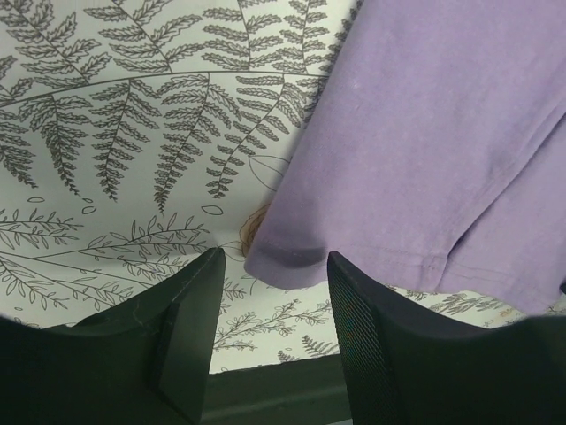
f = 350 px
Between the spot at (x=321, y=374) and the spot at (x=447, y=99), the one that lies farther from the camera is the spot at (x=321, y=374).
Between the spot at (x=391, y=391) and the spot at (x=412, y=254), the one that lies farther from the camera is the spot at (x=412, y=254).
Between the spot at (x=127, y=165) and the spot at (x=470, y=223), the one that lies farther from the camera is the spot at (x=470, y=223).
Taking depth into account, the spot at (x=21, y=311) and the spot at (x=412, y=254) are 186 mm apart.
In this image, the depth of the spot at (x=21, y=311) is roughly 149 mm.
